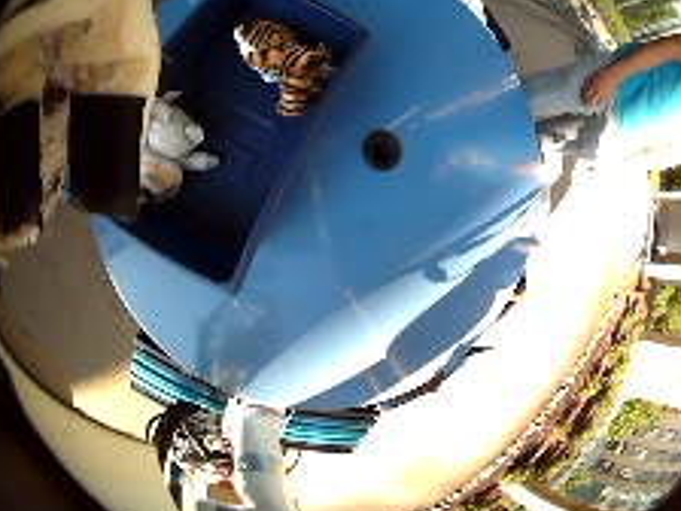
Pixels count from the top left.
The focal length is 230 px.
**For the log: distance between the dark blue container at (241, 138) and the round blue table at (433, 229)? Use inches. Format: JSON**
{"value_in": 14.7}

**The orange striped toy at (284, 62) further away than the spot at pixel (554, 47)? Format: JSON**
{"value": false}

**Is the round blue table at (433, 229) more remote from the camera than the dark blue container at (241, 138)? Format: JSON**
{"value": true}

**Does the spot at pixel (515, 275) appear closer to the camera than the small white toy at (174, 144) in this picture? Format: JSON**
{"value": false}

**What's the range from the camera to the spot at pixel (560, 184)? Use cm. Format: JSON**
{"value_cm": 161.5}

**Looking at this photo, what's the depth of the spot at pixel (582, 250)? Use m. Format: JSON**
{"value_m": 1.935}

